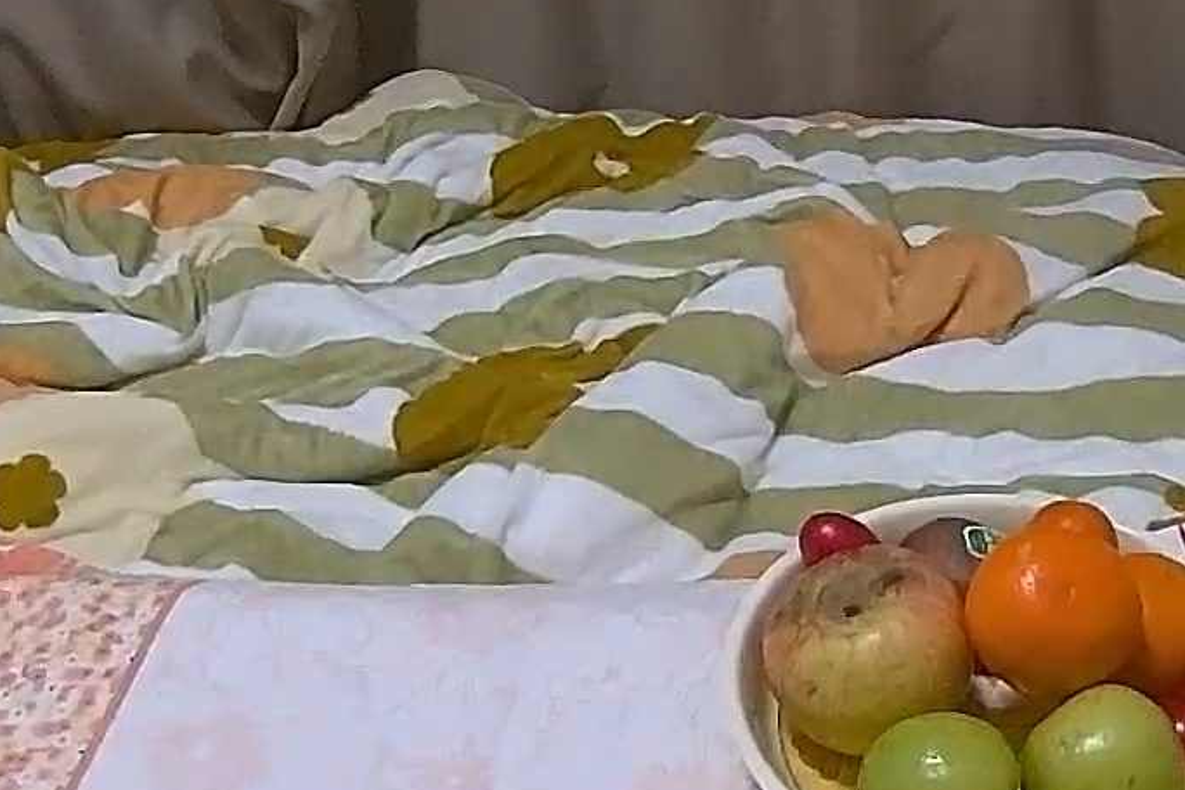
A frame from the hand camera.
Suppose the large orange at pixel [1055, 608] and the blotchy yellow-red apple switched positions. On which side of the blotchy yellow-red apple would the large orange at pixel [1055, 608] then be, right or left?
left
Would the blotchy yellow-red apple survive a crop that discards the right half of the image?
no
